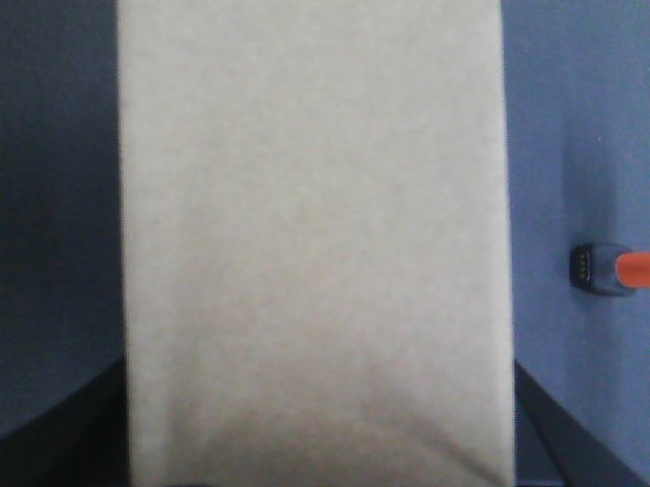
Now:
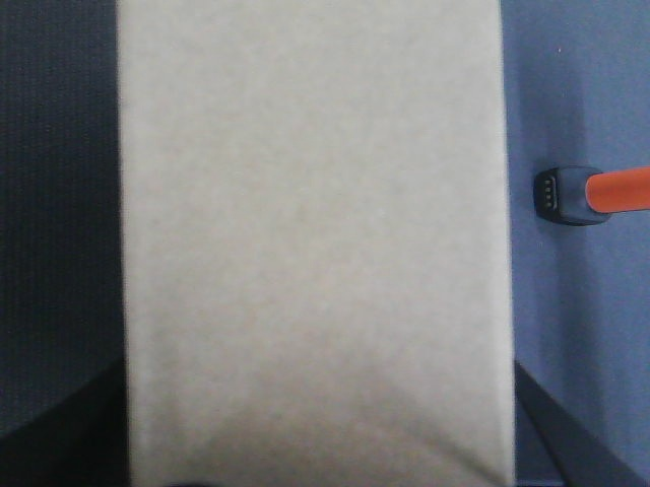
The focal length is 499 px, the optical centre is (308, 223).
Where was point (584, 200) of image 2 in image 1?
[614, 275]
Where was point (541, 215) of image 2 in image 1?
[575, 285]
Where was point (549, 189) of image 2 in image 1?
[584, 262]
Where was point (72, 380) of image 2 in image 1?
hidden
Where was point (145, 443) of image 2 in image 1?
moved
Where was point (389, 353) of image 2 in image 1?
moved
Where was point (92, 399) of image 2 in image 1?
on the gripper
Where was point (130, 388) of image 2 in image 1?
on the gripper
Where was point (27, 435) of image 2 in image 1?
on the gripper
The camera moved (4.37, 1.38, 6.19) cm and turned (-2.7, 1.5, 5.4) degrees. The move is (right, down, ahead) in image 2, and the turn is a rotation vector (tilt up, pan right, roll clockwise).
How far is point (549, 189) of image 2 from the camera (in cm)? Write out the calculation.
Match in image 1: (584, 262)
Lens distortion: small
Without the rotation = (584, 262) rotated by (2.7, -1.5, -5.4) degrees = (568, 213)
Disparity in y = 213 - 189 = 24 px
Pixels from centre = 213 - 223 = -10 px
Depth = (focal length * move down - pixels from centre * move ahead) / disparity = (499 * 1.38 - (-10) * 6.19) / 24 = (688.62 - (-61.9)) / 24 = 750.52 / 24 = 31.3 cm
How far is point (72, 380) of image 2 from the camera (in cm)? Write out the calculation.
Match in image 1: hidden, so can't triangulate
Estimated depth: about 16.6 cm
